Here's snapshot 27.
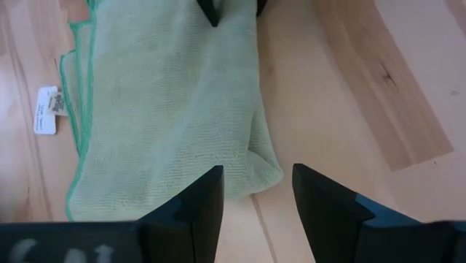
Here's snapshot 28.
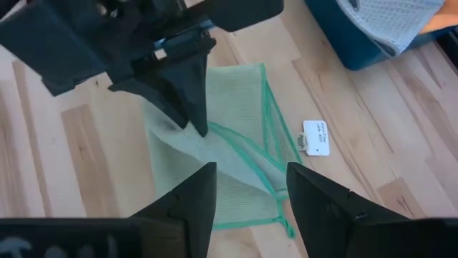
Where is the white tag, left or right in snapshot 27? left
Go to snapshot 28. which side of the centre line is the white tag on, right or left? right
